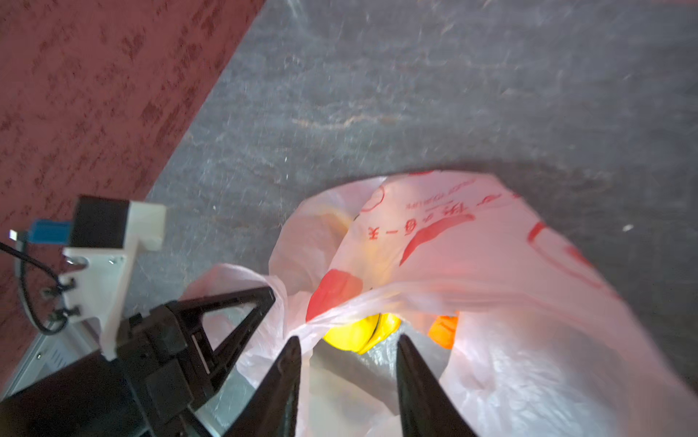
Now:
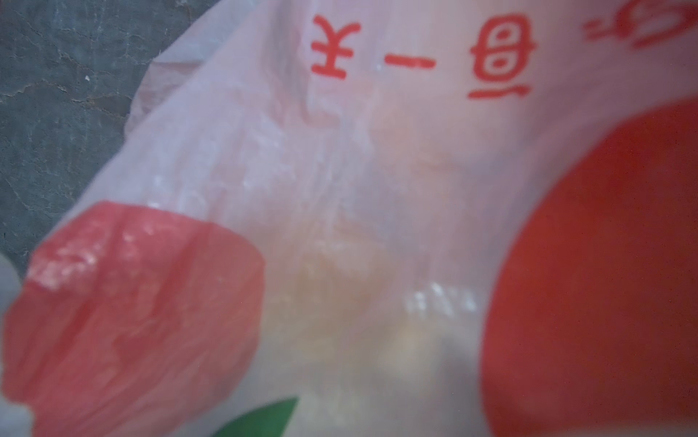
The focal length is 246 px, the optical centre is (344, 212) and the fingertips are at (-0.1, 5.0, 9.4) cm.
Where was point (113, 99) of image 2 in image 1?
[228, 220]
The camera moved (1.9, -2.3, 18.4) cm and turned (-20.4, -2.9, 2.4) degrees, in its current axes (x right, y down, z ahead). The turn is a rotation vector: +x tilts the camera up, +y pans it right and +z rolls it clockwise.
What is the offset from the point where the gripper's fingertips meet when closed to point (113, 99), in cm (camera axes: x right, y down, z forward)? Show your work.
Match in image 1: (228, 220)
Lens distortion: small
Corrected for the turn = (228, 220) rotated by (20.4, 2.9, -2.4) degrees = (236, 135)
Parallax in x = 236 - 113 = 123 px
Pixels from centre = 236 - 344 = -108 px
Depth = (focal length · move right - pixels from centre · move ahead) / parallax = (246 · 1.9 - (-108) · 18.4) / 123 = (467.4 - (-1987.2)) / 123 = 2454.6 / 123 = 20.0 cm
Right of the camera ≈ -18.8 cm
Down from the camera ≈ -8.6 cm
From the fingertips = (right, down, depth) - fingertips = (-18.8, -8.6, 20.0) - (-0.1, 5.0, 9.4) = (-18.7, -13.6, 10.6) cm
If I closed now, would that point be between the fingertips? no
